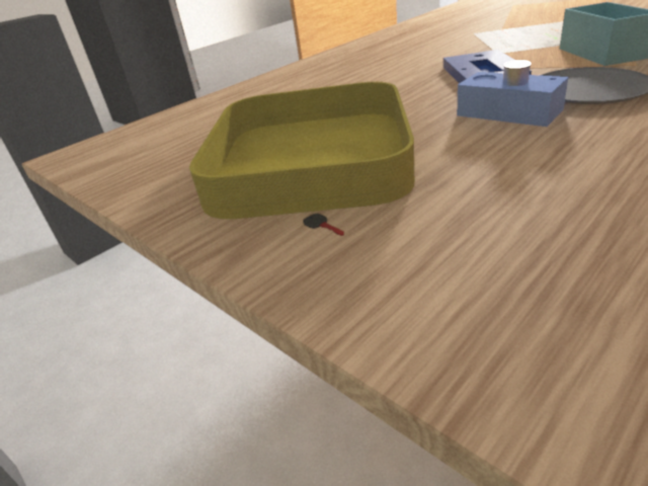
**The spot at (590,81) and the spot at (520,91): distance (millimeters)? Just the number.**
205

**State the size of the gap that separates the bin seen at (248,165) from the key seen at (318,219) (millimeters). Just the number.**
10

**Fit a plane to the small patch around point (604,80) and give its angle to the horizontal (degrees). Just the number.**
1

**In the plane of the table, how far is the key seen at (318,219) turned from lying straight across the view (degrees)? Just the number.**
48

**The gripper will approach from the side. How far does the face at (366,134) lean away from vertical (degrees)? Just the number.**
90

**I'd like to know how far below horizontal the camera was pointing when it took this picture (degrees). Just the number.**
34

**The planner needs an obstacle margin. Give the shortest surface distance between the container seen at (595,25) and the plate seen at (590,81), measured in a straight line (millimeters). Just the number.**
47

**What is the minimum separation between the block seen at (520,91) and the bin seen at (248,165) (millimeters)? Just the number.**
87

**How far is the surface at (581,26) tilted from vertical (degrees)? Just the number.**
0

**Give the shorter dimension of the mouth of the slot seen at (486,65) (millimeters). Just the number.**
35

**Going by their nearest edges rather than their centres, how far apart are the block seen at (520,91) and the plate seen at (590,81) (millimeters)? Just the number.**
10

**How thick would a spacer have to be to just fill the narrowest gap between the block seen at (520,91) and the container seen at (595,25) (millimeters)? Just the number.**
225

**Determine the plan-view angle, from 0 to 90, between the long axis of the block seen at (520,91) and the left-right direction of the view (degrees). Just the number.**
40

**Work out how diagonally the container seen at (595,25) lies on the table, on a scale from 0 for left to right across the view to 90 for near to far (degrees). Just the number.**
83

